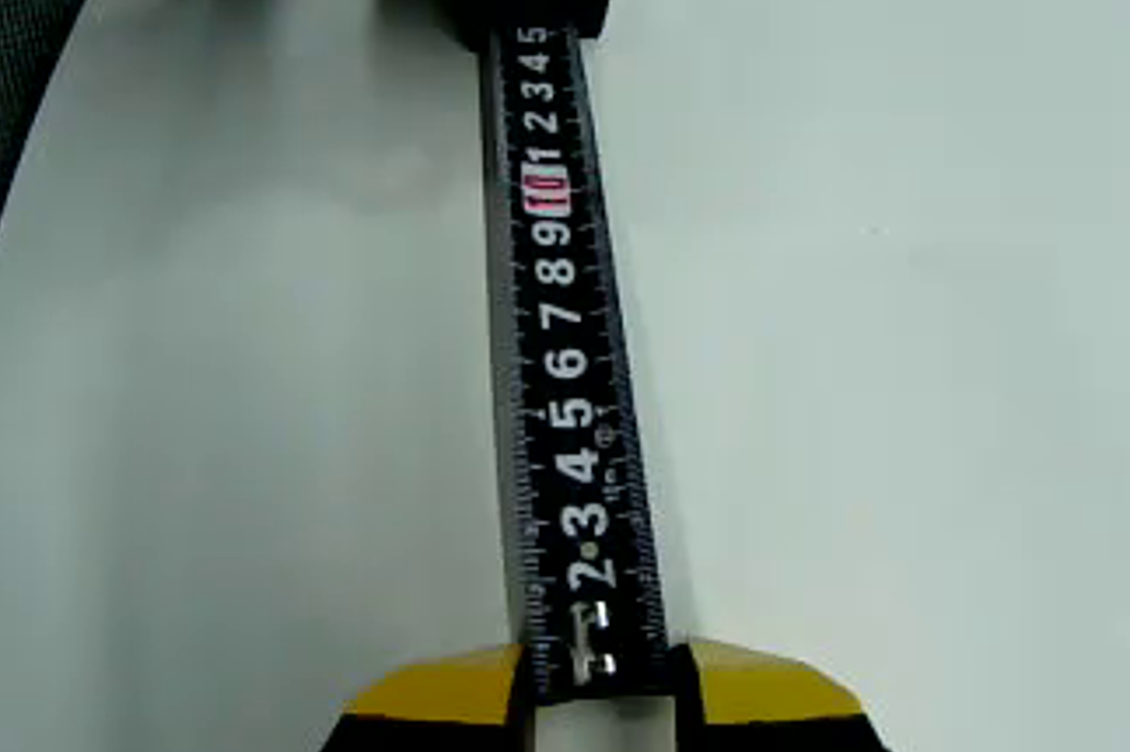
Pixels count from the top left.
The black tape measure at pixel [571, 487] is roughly 1 inch across.
